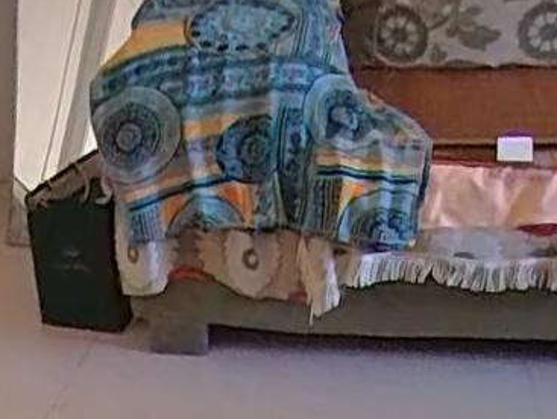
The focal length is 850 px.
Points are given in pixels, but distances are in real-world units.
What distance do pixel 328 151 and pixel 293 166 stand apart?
6.2cm

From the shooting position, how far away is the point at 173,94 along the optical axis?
125.9 cm

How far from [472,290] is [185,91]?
541mm

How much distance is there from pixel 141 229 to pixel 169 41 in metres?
0.291

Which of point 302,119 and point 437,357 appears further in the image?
point 437,357

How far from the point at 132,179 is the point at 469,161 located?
1.679 ft

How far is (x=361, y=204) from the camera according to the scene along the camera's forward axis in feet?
4.076

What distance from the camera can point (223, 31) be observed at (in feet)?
4.111

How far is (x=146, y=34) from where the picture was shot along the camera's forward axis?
4.424ft

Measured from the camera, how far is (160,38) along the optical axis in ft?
4.348

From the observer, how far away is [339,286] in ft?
4.351

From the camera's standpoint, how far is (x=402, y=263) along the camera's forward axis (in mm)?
1300

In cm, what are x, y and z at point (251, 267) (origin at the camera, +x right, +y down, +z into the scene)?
(-4.3, 9.3, 134.3)

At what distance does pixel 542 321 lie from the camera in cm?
136.2

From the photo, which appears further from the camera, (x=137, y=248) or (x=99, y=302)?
(x=99, y=302)

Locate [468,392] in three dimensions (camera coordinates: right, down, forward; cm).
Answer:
(33.3, 32.1, 149.2)

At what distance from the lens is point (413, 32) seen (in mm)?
1530

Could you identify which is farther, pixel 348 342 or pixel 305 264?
pixel 348 342

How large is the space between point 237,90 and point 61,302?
587 millimetres

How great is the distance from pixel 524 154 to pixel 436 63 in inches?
14.38

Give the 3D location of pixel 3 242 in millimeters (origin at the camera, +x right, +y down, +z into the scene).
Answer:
(-652, 77, 1991)
